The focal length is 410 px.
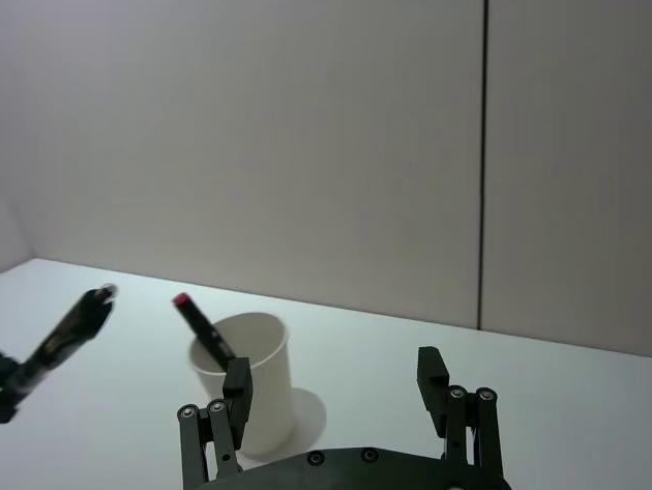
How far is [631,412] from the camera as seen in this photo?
37.8 cm

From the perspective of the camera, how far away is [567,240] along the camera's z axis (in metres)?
0.405

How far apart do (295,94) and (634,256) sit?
0.379 m

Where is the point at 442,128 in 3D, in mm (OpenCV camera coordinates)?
(116, -116, 406)

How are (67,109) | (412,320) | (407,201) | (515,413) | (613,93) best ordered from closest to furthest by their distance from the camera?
1. (613,93)
2. (515,413)
3. (407,201)
4. (412,320)
5. (67,109)

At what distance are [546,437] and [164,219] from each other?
1.824 ft

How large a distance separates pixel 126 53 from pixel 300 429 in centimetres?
49.8

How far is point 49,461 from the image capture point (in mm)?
399

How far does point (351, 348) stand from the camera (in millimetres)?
491

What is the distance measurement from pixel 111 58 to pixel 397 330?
51.1cm

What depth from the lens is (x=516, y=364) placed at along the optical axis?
0.439m

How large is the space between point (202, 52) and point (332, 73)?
16.6 cm

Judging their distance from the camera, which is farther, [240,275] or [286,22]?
[240,275]

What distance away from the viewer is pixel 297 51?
0.430 m

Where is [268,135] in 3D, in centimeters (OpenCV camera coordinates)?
(-6.9, -13.1, 48.6)

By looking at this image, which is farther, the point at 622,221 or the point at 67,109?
the point at 67,109

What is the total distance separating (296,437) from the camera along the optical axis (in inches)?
15.44

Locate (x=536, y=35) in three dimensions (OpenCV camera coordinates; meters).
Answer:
(0.179, -0.178, 0.343)

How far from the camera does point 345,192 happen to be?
0.479 metres

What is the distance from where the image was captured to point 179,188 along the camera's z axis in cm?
57.9

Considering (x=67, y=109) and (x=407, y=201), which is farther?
(x=67, y=109)

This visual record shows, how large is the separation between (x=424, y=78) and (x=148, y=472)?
0.457 m

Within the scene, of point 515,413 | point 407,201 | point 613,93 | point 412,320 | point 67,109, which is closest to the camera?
point 613,93
